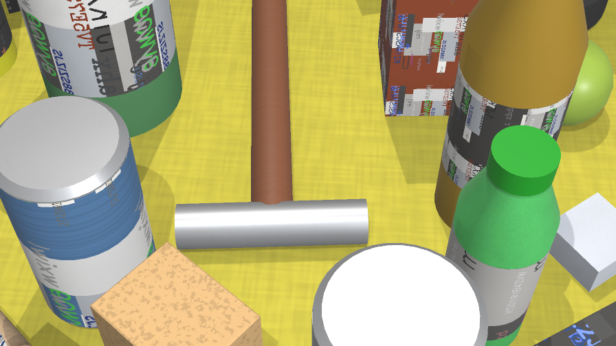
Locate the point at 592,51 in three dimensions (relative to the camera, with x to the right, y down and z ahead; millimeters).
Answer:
(176, -75, 551)

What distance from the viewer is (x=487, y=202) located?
399 millimetres

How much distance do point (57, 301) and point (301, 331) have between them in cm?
13.2

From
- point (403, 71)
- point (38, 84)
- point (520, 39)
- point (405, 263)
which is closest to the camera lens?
point (405, 263)

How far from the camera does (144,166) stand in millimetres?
562

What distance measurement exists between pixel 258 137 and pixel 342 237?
8.6 centimetres

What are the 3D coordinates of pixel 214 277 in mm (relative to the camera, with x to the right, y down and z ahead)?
(-54, 60, 511)

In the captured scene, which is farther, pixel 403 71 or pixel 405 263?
pixel 403 71

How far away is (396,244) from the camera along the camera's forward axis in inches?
15.55

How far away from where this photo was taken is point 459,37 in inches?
21.08

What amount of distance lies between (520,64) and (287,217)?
161mm

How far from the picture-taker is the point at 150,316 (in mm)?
406

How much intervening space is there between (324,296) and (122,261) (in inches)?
4.97

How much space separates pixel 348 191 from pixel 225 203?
0.269 feet

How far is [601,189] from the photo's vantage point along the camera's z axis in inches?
21.71

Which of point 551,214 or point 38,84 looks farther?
point 38,84

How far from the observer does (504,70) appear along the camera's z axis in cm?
42.2

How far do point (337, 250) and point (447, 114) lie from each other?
5.14 inches

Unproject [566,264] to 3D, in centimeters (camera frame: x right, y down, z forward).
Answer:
(14.9, 5.3, 51.1)

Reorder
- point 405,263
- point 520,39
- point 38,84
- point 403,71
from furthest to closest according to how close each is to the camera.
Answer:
point 38,84 > point 403,71 > point 520,39 > point 405,263

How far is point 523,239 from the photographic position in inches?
15.78

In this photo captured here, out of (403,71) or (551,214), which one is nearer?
(551,214)

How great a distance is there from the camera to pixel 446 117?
0.590m
